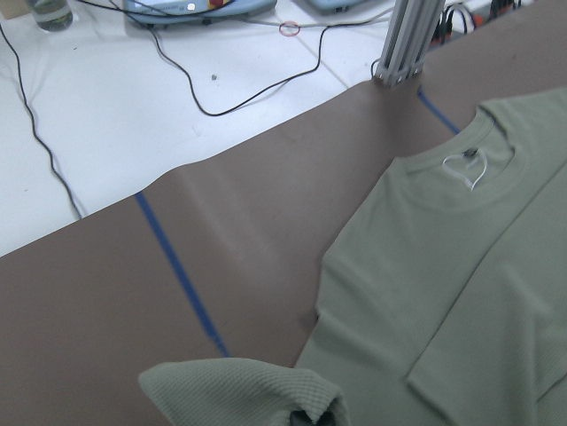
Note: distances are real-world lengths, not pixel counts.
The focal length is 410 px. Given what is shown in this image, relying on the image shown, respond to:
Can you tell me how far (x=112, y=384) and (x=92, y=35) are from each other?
68.3 cm

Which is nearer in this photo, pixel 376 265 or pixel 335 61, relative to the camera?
pixel 376 265

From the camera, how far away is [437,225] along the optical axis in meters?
0.478

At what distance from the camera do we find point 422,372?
0.392m

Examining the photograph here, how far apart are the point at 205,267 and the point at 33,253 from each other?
0.188 m

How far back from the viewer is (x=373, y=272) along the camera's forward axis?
1.455ft

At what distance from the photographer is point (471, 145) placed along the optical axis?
0.542 m

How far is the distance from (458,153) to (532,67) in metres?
0.230

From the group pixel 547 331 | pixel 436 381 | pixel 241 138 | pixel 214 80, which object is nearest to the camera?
pixel 436 381

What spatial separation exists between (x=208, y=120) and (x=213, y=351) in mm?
415

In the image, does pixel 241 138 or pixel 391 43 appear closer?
pixel 391 43

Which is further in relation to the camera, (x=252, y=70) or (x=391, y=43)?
(x=252, y=70)

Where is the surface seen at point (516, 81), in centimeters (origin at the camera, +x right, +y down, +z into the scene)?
(34.4, -19.8, 60.8)

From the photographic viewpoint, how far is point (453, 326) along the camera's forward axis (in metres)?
0.417

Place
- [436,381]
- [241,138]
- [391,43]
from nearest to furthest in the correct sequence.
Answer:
[436,381] < [391,43] < [241,138]

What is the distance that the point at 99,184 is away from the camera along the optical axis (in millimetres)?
615

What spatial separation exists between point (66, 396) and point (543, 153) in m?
0.614

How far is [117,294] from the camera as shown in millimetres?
426

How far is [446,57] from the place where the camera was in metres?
0.630

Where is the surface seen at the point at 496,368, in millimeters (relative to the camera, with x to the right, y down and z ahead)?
(204, 147, 395)

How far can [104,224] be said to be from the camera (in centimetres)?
46.7

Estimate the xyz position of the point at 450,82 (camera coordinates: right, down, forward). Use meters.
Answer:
(0.244, -0.195, 0.603)

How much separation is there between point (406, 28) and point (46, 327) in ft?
1.733
